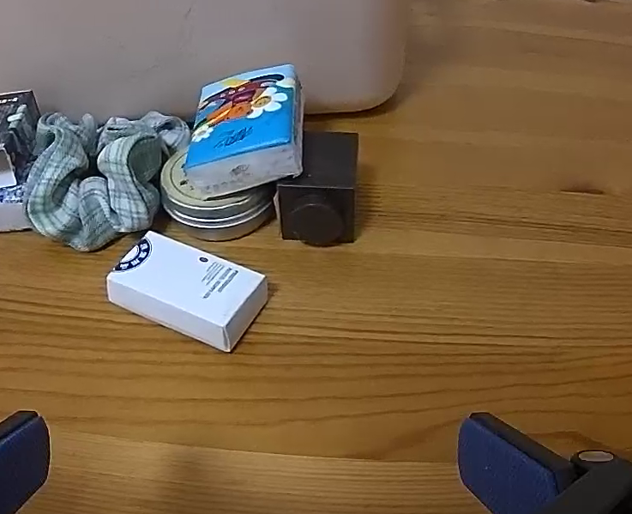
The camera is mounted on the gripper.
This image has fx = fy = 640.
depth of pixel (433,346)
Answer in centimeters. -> 25.0 centimeters.
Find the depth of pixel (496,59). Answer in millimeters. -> 408 millimeters.
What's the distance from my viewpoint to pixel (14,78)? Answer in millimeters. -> 310 millimeters.
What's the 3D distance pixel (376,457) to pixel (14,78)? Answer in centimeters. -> 26.6 centimeters.
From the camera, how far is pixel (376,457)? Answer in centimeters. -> 21.7 centimeters.
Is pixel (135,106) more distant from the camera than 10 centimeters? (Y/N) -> Y.
